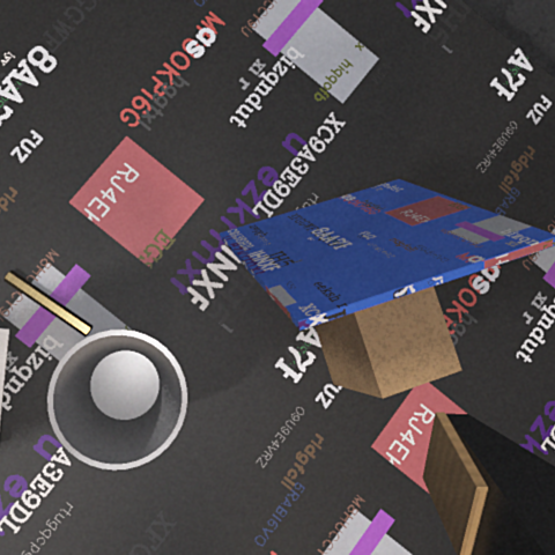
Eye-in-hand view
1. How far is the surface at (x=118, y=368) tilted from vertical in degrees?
Approximately 90 degrees.
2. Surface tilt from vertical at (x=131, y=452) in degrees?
Approximately 7 degrees.
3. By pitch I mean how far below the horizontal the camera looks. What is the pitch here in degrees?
Approximately 77 degrees.
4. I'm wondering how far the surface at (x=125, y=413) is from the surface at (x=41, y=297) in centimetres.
Approximately 10.3 cm.
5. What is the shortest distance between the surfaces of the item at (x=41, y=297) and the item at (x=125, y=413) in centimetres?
Approximately 1.7 cm.
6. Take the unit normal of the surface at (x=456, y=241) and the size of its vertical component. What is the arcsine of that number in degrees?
Approximately 26 degrees.
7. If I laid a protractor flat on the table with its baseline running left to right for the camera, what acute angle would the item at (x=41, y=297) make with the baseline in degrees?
Approximately 34 degrees.
